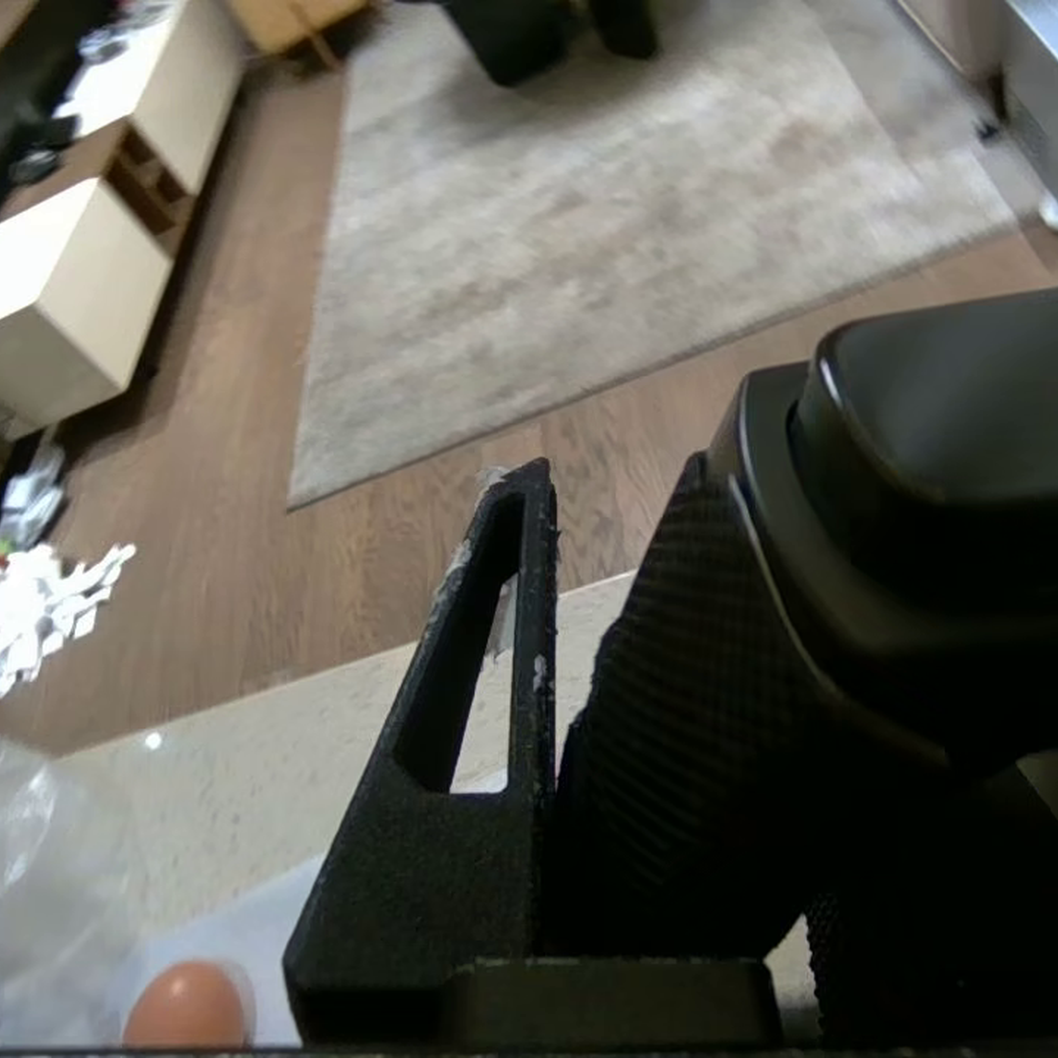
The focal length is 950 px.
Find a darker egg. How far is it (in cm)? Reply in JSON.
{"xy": [187, 1005], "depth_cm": 36.1}
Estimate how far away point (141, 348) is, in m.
2.851
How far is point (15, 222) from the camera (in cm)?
266.1
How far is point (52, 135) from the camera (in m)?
2.906
